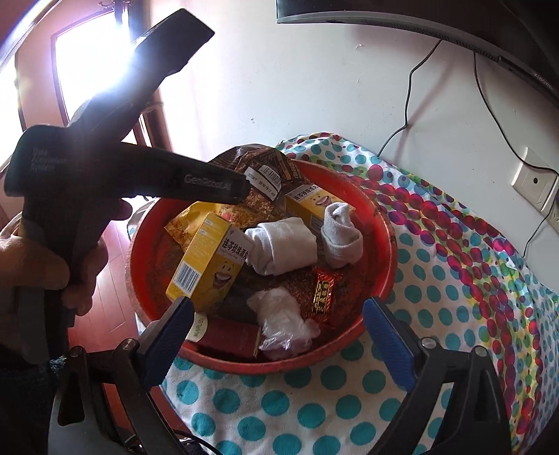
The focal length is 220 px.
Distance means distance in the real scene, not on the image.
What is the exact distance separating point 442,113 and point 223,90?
76.3 cm

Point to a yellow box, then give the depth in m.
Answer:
[206,261], 0.168 m

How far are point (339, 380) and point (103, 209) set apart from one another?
21.1 cm

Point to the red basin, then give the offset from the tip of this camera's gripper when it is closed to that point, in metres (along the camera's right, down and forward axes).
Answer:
(388, 266), offset (0.110, -0.006, 0.070)

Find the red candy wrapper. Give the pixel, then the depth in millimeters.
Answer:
[323,292], 202 millimeters

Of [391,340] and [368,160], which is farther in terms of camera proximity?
[368,160]

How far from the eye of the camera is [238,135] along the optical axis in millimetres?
779

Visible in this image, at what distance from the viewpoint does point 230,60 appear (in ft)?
1.836

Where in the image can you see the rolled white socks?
[281, 245]

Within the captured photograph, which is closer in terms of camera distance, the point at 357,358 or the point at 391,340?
the point at 391,340

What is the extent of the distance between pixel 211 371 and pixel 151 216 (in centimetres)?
22.1

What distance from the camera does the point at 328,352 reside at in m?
0.143

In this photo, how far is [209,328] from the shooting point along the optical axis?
166mm

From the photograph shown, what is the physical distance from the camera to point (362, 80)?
33.5 cm

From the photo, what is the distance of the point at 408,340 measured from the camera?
0.219 ft

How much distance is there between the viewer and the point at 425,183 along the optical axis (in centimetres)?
34.2

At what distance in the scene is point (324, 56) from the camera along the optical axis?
35.4 centimetres

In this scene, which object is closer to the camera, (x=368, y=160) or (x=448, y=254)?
(x=448, y=254)

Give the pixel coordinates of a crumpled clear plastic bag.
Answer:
(285, 320)

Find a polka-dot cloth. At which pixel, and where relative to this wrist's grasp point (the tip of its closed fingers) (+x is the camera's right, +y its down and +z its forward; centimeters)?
[437, 273], offset (21.3, 1.4, 10.2)

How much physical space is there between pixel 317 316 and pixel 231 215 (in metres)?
0.144

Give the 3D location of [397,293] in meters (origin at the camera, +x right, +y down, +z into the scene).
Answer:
(0.137, 0.066, 0.217)

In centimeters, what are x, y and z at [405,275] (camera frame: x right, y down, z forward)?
(15.8, 4.9, 23.2)
